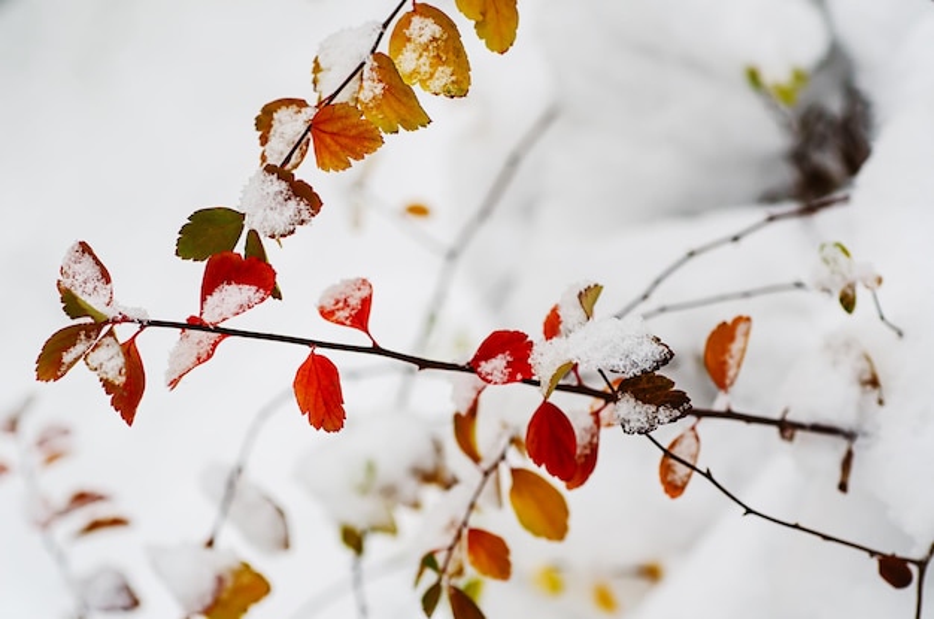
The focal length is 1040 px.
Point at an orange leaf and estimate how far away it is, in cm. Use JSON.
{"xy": [320, 393], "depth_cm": 27.5}
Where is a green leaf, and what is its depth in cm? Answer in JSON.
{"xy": [260, 254], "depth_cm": 28.0}
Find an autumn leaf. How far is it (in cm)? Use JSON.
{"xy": [388, 97], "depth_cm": 27.9}
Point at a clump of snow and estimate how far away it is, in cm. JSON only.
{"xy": [603, 349], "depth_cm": 27.1}
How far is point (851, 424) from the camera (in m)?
0.37
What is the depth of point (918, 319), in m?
0.36
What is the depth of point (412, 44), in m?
0.28
